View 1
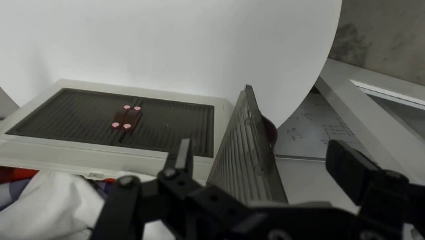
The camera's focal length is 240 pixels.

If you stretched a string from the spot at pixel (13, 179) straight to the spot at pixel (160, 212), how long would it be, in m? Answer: 0.478m
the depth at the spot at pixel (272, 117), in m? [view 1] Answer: 0.708m
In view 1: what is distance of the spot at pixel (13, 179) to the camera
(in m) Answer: 0.445m
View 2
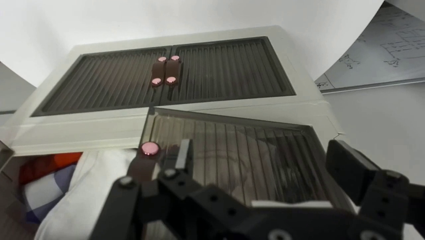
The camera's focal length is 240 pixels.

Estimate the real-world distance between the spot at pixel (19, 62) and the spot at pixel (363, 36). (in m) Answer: 1.146m
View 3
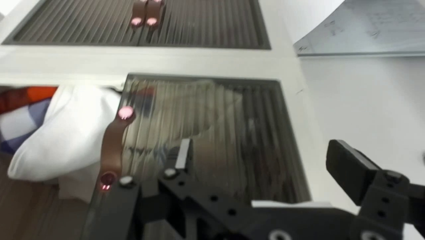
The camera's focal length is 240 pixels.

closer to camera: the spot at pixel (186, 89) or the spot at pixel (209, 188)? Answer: the spot at pixel (209, 188)
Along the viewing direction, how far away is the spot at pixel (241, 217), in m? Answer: 0.082m
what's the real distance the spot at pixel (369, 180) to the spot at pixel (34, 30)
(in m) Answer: 0.470m
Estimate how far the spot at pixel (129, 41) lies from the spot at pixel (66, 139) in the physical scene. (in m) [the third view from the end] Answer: 0.272m
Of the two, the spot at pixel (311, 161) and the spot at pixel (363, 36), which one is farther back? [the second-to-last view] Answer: the spot at pixel (363, 36)
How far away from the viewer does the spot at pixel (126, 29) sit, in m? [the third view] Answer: 0.390m
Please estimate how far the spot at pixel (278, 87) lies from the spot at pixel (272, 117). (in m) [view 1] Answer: 0.098m
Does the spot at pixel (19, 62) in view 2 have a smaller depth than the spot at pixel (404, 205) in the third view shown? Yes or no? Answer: no
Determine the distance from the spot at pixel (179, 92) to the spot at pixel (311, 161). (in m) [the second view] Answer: 0.218m
